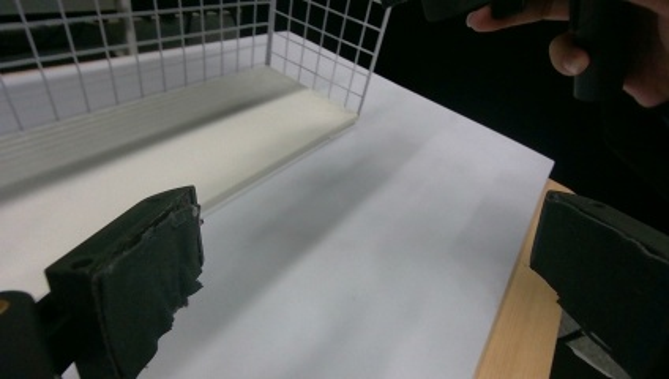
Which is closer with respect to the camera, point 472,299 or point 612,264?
point 612,264

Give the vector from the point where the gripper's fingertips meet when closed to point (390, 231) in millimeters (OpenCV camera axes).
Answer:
(40, 29, 191)

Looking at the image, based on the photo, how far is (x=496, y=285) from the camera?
0.937ft

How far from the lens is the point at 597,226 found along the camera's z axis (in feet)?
0.24

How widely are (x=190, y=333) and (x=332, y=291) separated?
0.10 m

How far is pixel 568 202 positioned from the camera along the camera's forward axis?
0.262 ft

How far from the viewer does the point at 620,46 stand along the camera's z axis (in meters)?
0.19

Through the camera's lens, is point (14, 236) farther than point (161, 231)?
Yes

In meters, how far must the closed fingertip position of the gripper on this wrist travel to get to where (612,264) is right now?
0.07

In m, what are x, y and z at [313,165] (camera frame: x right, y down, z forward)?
(-0.022, -0.025, 0.351)

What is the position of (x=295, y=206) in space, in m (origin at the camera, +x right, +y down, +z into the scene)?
(-0.034, 0.014, 0.302)

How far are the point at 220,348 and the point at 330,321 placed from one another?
0.232 feet

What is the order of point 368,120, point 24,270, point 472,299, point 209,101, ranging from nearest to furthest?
point 24,270 < point 472,299 < point 209,101 < point 368,120

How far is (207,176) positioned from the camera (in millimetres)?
287

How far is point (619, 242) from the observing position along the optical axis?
0.221 ft

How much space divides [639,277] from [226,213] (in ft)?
0.85

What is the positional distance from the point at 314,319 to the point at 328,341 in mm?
17

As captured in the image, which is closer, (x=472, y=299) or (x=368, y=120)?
(x=472, y=299)

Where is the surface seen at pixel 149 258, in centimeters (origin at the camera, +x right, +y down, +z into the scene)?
(-3.5, 1.3, 6.5)

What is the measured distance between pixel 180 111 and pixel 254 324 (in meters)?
0.23

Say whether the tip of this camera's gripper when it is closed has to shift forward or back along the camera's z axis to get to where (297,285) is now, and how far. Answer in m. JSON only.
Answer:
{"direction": "forward", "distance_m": 0.130}

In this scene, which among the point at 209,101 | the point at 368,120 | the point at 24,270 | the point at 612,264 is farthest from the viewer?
the point at 368,120

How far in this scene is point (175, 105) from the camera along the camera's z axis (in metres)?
0.35

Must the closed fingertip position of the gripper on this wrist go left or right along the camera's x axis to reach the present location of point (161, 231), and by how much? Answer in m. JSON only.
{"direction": "left", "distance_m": 0.045}

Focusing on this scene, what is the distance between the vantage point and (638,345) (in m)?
0.06

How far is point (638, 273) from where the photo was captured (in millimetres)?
64
